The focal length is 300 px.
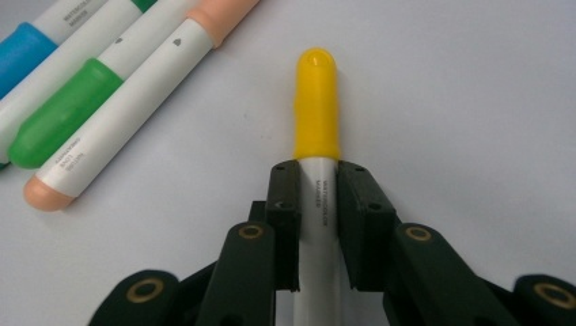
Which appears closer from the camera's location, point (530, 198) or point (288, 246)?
point (288, 246)

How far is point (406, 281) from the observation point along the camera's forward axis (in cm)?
6.0

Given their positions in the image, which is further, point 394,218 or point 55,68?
point 55,68

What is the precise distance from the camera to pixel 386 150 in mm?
120

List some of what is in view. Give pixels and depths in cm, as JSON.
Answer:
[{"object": "yellow-capped marker", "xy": [317, 102], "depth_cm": 9.4}]

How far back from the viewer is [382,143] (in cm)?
12.1

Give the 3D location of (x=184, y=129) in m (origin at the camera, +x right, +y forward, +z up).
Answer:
(-0.042, 0.121, 0.014)

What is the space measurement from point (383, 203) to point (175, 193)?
0.079 metres

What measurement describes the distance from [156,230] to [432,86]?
128 millimetres

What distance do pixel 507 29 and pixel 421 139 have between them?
7.2cm

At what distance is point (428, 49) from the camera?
0.133 meters

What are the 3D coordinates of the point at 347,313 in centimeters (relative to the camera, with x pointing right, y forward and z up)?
(1.8, 9.0, -4.6)

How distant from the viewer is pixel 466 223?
0.112m

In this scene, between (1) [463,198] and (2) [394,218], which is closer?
(2) [394,218]

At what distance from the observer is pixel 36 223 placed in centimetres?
11.1

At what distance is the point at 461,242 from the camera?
0.362 feet

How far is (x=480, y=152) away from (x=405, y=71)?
46 millimetres

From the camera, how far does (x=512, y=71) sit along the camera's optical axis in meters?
0.131
